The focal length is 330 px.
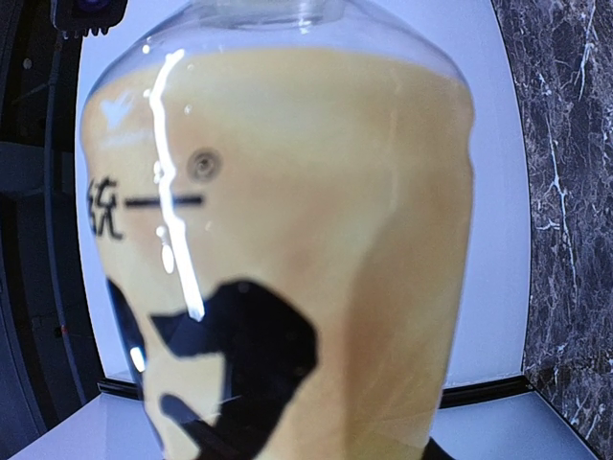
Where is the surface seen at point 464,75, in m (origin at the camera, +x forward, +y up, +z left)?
(0.501, 0.284, -0.302)

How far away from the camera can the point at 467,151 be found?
1.685 feet

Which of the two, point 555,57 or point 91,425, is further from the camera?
point 91,425

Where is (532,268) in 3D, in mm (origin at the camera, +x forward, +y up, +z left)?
(475, -66, -410)

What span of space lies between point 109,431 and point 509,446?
0.713 metres

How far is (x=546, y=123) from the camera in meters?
0.389

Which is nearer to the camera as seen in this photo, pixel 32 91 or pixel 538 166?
pixel 538 166

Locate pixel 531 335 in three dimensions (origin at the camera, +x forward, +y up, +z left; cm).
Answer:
(47.0, -18.9, -42.0)

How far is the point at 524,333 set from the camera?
517 millimetres

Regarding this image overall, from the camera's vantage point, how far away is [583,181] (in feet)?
1.046

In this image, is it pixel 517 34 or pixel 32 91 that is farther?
pixel 32 91

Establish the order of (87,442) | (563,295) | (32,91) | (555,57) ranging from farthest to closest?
(32,91), (87,442), (563,295), (555,57)

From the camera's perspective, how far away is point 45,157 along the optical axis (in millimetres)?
1671

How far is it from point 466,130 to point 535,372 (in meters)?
0.449

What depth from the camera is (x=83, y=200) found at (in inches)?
24.70

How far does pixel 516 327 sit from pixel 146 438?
73.4cm

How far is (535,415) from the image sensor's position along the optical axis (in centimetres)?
41.3

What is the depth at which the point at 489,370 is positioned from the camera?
1.752 ft

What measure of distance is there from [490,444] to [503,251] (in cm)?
33.6

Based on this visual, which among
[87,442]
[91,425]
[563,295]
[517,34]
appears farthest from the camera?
[91,425]

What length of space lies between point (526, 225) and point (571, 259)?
155mm

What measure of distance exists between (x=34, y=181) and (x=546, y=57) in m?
2.435

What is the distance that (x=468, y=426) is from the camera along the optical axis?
44.6cm
